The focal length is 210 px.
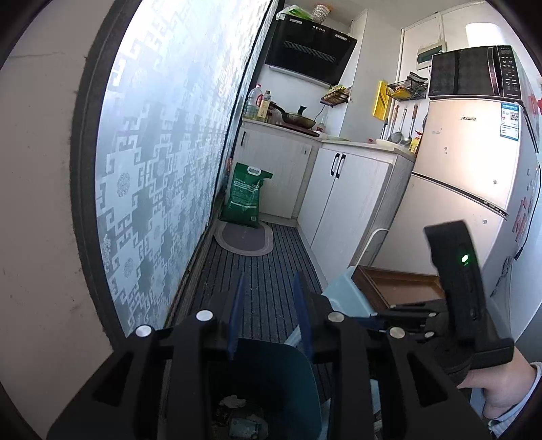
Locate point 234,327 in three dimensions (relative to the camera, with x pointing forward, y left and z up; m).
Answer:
(0.079, 0.015, -0.043)

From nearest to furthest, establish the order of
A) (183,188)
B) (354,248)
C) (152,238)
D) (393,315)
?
1. (393,315)
2. (152,238)
3. (183,188)
4. (354,248)

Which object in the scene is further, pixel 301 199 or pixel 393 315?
pixel 301 199

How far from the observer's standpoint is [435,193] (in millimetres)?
473

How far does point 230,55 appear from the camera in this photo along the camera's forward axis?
0.454 metres

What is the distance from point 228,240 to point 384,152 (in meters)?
0.945

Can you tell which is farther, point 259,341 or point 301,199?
point 301,199

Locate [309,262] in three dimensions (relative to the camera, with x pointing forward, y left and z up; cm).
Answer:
(122.1, -24.0, -23.1)

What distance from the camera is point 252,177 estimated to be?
1.441 meters

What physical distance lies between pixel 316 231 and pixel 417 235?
0.706 metres

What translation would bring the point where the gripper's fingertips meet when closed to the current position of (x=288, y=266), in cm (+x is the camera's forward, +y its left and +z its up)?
(99.9, -10.7, -19.8)

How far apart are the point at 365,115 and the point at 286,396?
173.1 centimetres

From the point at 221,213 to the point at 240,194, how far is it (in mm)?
189

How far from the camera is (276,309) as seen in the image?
2.636ft

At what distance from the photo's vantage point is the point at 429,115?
49.3 centimetres

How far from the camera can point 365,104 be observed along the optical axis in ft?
4.276

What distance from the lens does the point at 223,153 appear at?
38.26 inches

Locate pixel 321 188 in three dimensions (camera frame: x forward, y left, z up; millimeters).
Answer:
(1259, -323, 222)

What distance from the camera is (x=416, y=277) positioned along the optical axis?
1.198ft

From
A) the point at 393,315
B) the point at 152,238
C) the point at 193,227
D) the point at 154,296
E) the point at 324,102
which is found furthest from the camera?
the point at 324,102

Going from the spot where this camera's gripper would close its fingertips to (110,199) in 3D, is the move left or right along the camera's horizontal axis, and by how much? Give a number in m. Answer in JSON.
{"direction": "left", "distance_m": 0.164}

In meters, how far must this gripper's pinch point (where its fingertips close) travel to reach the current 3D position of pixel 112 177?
0.181

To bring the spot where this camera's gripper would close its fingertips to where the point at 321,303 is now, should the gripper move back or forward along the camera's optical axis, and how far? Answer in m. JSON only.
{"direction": "back", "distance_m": 0.043}

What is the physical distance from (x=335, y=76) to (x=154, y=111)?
6.401ft

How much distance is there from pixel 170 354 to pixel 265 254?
1.128m

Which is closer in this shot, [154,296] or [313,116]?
[154,296]

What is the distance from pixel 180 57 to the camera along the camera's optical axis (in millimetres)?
204
